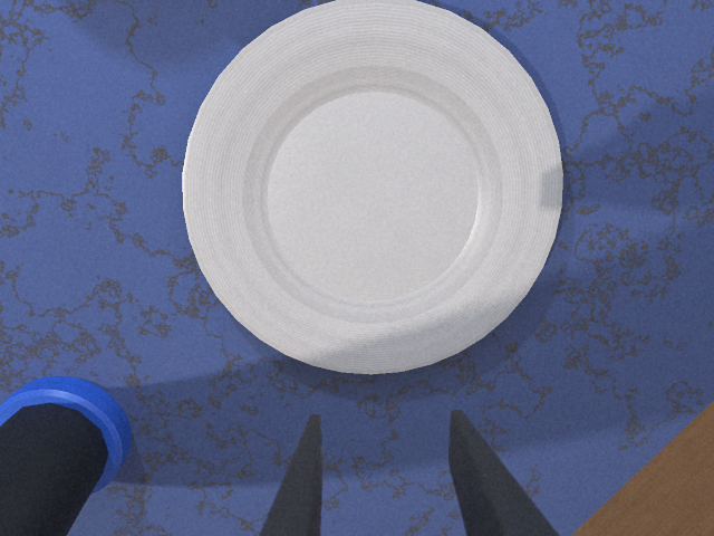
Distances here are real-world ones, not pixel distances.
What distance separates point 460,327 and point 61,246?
26.2cm

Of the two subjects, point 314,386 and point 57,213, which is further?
point 314,386

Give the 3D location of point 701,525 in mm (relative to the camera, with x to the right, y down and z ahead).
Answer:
(797, 596, 1242)

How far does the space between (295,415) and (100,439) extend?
5.15 inches

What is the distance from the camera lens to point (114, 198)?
333 millimetres

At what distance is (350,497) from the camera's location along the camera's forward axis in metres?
0.41

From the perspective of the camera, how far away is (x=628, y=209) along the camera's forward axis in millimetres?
344

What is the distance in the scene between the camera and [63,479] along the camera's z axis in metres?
0.31

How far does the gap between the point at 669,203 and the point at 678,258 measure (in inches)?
1.54

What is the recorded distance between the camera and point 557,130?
12.88 inches

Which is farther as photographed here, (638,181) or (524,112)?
(638,181)

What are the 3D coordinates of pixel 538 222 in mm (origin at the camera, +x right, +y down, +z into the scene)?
(112, -28, 332)

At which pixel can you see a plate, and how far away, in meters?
[373,185], 0.331 meters

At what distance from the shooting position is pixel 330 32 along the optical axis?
29.4 cm

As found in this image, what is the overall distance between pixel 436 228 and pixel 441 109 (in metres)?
0.07

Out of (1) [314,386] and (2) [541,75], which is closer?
(2) [541,75]

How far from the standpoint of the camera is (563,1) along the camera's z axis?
0.999 feet

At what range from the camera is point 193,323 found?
0.36 meters
